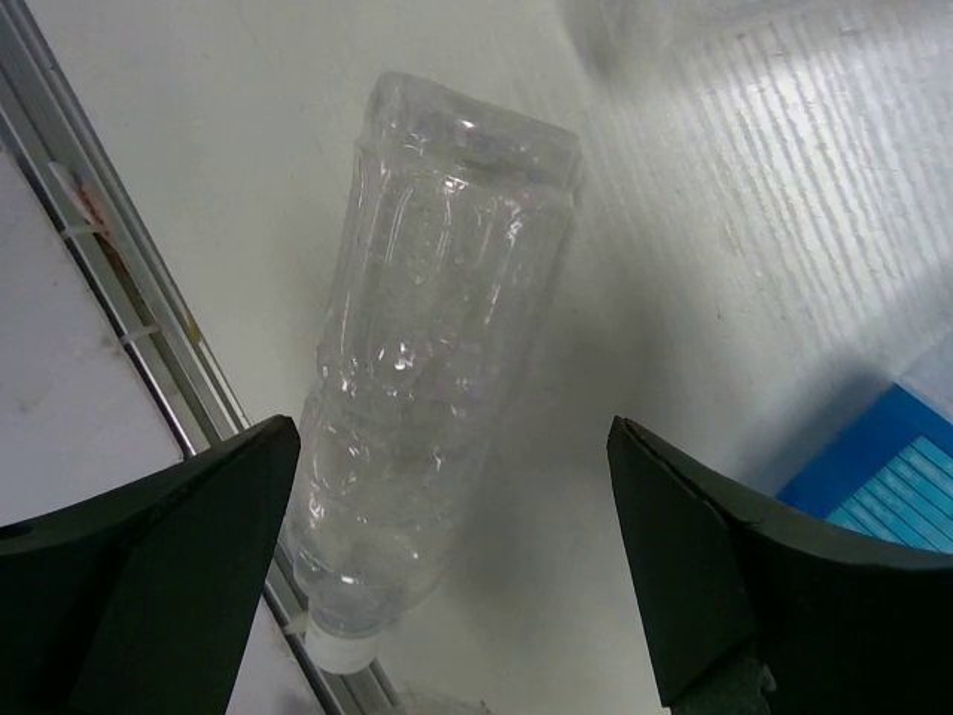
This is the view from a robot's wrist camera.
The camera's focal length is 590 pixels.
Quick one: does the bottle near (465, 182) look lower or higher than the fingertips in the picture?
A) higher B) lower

A)

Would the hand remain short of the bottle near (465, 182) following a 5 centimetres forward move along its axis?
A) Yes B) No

A)

